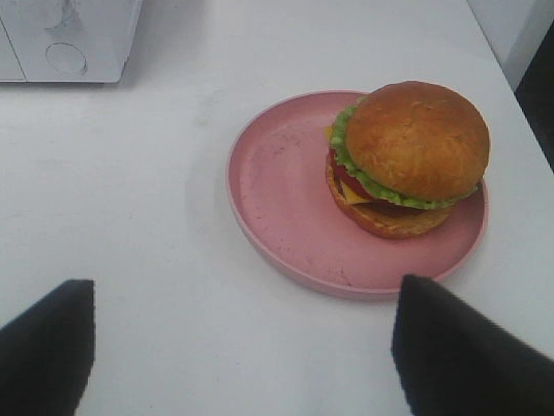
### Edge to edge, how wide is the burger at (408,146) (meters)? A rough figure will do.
Approximately 0.12 m.

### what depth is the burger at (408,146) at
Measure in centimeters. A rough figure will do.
Approximately 35 cm.

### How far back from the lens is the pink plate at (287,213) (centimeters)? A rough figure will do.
Approximately 42 cm.

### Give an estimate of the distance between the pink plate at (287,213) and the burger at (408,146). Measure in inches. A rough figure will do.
Approximately 5 in.

